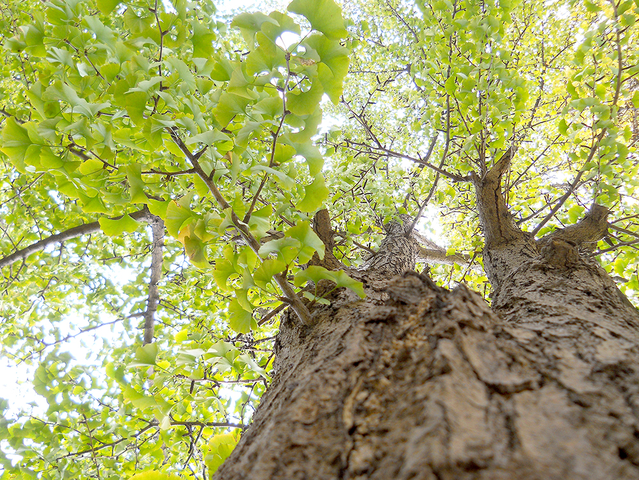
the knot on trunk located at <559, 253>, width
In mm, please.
109 millimeters

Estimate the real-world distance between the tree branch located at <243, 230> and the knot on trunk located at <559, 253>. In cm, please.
88.8 centimeters

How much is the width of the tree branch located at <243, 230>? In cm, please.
2.2 centimeters

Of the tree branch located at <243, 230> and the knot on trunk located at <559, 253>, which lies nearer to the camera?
the tree branch

